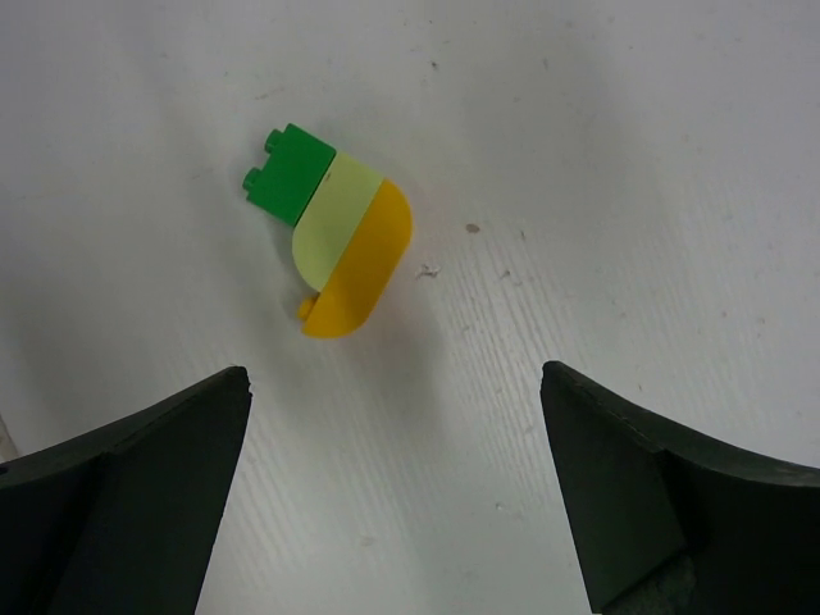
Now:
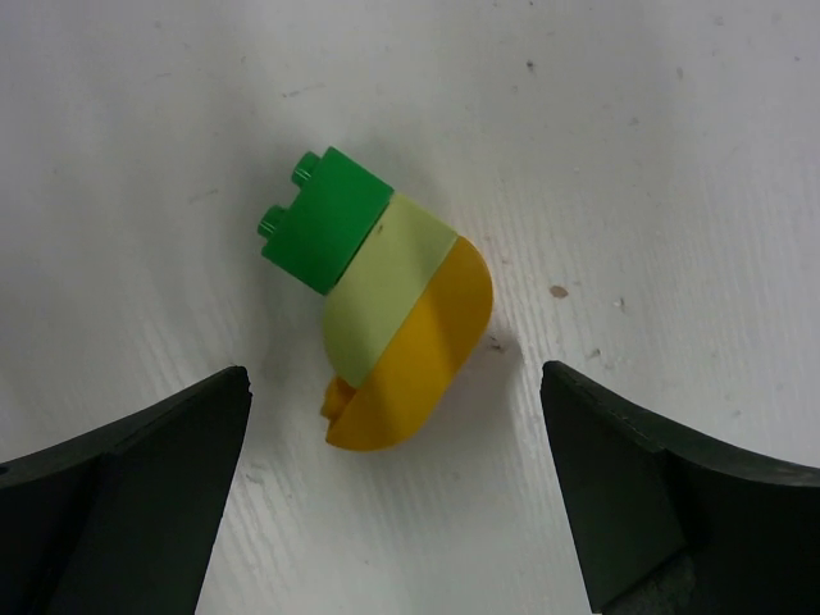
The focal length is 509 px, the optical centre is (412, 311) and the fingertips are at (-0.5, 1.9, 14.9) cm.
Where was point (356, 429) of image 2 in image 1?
[322, 322]
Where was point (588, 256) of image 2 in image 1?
[493, 200]
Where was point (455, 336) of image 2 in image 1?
[386, 248]
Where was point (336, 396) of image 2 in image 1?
[305, 302]
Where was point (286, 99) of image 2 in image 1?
[258, 100]
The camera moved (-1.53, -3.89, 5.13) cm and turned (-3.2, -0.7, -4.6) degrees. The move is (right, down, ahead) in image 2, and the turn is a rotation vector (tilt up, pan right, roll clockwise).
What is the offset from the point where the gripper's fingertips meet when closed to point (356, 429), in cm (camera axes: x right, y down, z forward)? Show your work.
In image 1: (322, 322)
Lens distortion: small
Corrected for the turn = (322, 322) rotated by (3.2, 0.7, 4.6) degrees = (329, 287)
Disparity in y = 287 − 429 = -142 px
Pixels from centre = 287 − 311 = -24 px
Depth = (focal length × move down − pixels from centre × move ahead) / disparity = (509 × (-3.89) − (-24) × 5.13) / (-142) = (-1980.01 − (-123.12)) / (-142) = -1856.89 / (-142) = 13.1 cm
Right of the camera = (x − centre x) × depth / focal length = (356 − 412) × 13.1 / 509 = -1.4 cm
Down from the camera = (y − centre y) × depth / focal length = (429 − 311) × 13.1 / 509 = 3.0 cm
From the fingertips = (right, down, depth) − fingertips = (-1.4, 3.0, 13.1) − (-0.5, 1.9, 14.9) = (-0.9, 1.1, -1.8) cm
Is that point where the fingertips would close? yes
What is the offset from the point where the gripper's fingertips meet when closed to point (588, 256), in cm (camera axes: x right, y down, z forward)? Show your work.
In image 1: (493, 200)
Lens distortion: small
Corrected for the turn = (493, 200) rotated by (3.2, 0.7, 4.6) degrees = (510, 177)
Disparity in y = 177 − 256 = -79 px
Pixels from centre = 177 − 311 = -134 px
Depth = (focal length × move down − pixels from centre × move ahead) / disparity = (509 × (-3.89) − (-134) × 5.13) / (-79) = (-1980.01 − (-687.42)) / (-79) = -1292.59 / (-79) = 16.4 cm
Right of the camera = (x − centre x) × depth / focal length = (588 − 412) × 16.4 / 509 = 5.7 cm
Down from the camera = (y − centre y) × depth / focal length = (256 − 311) × 16.4 / 509 = -1.8 cm
From the fingertips = (right, down, depth) − fingertips = (5.7, -1.8, 16.4) − (-0.5, 1.9, 14.9) = (6.2, -3.7, 1.5) cm
Is that point where the fingertips would close? no
